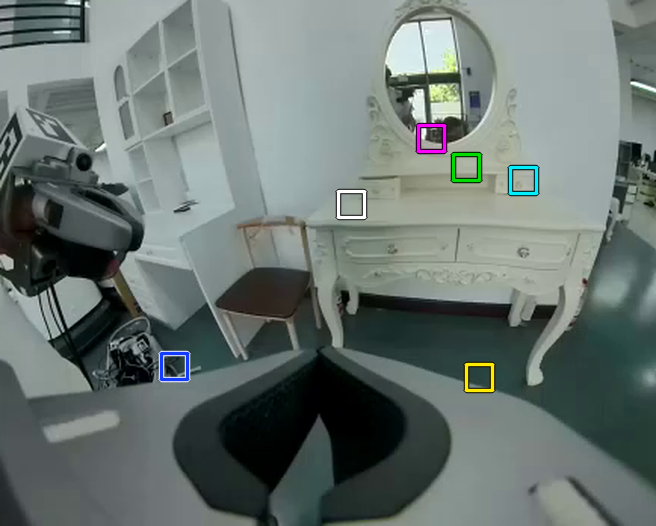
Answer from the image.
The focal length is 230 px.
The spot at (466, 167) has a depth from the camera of 0.85 m.
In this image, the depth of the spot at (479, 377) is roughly 0.87 m.
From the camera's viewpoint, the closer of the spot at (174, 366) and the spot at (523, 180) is the spot at (523, 180).
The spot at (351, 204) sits 0.87 m from the camera.
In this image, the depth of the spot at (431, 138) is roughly 0.91 m.
